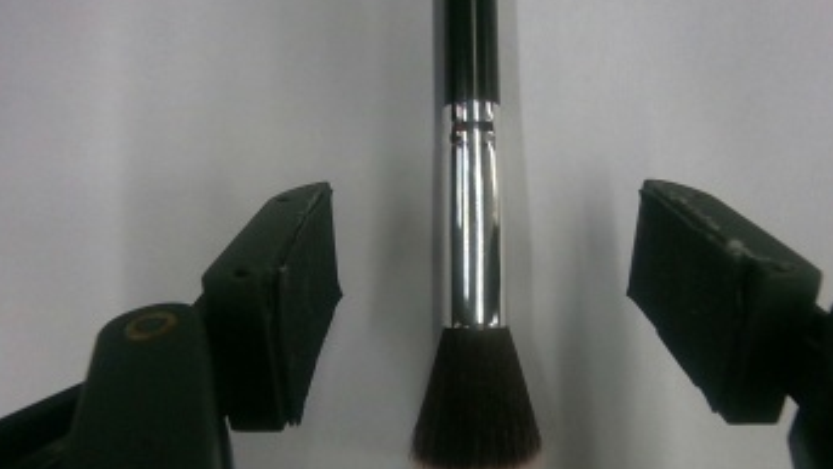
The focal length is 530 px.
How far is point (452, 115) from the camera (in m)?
0.11
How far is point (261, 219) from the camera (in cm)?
8.3
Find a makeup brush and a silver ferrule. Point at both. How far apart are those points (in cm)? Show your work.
Makeup brush: pixel (477, 431), depth ≈ 9.8 cm
Silver ferrule: pixel (472, 253), depth ≈ 10.7 cm
Difference across the image ≈ 3.3 cm
Depth difference = 10.7 - 9.8 = 0.9 cm
Distance = √(difference across the image² + depth difference²) = √(3.3² + 0.9²) = 3.4 cm
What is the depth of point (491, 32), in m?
0.12
